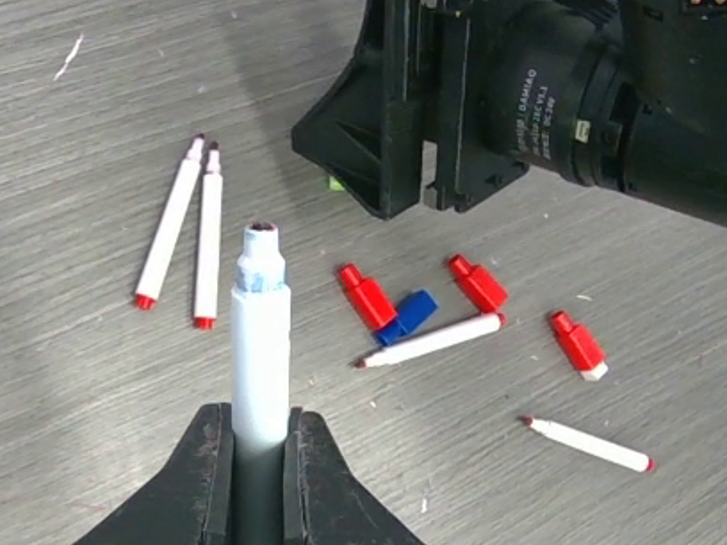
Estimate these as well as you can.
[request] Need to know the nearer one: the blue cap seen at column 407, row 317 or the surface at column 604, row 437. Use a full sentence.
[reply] Of the blue cap seen at column 407, row 317 and the surface at column 604, row 437, the lower depth value goes to the blue cap seen at column 407, row 317.
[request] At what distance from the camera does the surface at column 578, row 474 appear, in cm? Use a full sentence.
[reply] Looking through the camera, the surface at column 578, row 474 is about 42.5 cm away.
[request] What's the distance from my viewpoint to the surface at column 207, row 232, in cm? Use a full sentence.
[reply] The distance between the camera and the surface at column 207, row 232 comes out to 34.7 cm.
